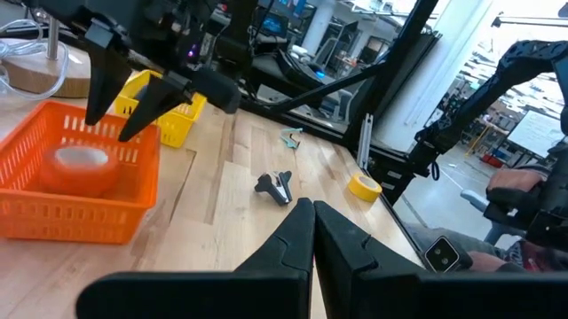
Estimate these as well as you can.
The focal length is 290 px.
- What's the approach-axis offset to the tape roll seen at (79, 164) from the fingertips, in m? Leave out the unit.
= 0.145
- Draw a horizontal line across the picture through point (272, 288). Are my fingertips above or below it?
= above
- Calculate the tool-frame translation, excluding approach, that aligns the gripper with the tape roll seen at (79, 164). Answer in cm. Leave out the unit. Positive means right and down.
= [-19.9, 3.4]
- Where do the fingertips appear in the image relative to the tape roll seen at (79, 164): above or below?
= below
